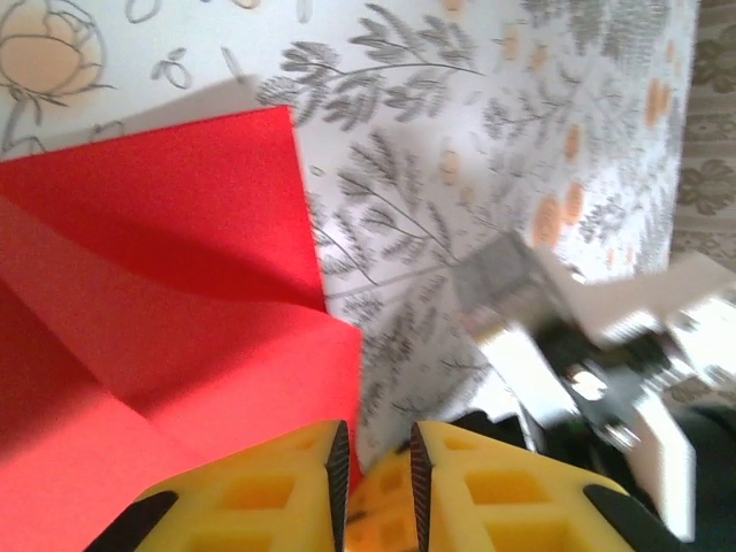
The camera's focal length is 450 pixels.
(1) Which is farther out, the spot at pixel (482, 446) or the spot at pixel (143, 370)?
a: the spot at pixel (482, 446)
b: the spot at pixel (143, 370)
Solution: b
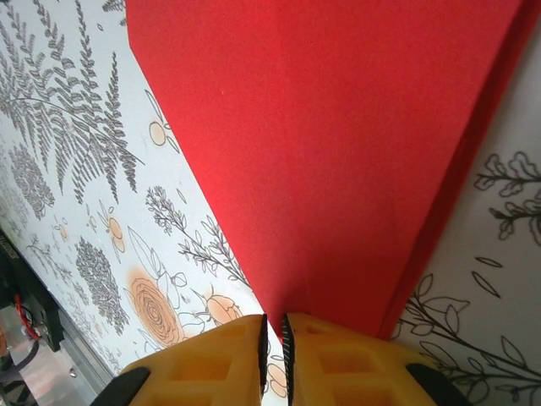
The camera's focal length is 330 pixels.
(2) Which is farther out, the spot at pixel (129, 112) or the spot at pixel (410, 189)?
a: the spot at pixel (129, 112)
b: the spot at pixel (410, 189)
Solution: a
